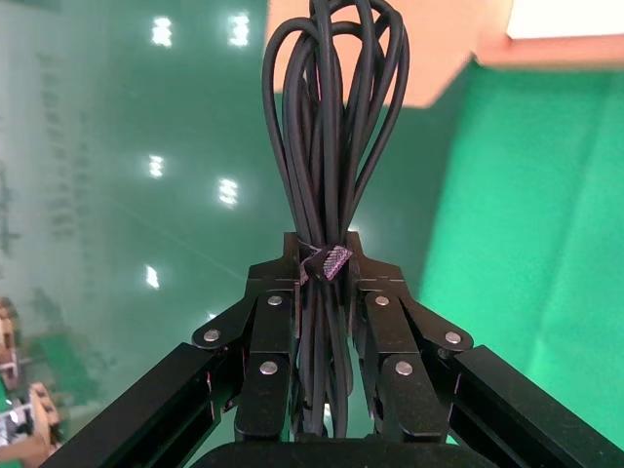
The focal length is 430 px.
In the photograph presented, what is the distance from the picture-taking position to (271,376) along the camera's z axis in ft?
0.30

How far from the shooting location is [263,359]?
97 mm

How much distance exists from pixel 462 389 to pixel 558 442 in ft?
0.08

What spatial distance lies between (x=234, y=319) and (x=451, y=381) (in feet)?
0.19

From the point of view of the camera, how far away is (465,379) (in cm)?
10.0

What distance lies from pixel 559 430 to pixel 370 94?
0.354 ft

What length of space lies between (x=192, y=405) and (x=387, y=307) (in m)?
0.06

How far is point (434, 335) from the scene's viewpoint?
109 millimetres

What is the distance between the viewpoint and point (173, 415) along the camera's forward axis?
0.09m

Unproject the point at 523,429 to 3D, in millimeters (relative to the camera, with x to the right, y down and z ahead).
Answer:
(42, 39, 86)

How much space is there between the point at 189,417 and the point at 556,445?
7.5cm

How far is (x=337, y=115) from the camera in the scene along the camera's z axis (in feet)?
0.46

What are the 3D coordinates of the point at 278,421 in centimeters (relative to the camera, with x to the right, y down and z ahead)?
(-0.7, 3.6, 8.0)

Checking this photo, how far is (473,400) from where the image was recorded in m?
0.10

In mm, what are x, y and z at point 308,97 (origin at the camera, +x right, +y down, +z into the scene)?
(-1, -46, 145)

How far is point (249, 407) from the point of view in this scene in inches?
3.27

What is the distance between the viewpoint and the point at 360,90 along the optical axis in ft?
0.46

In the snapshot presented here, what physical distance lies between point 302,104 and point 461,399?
10.2 cm
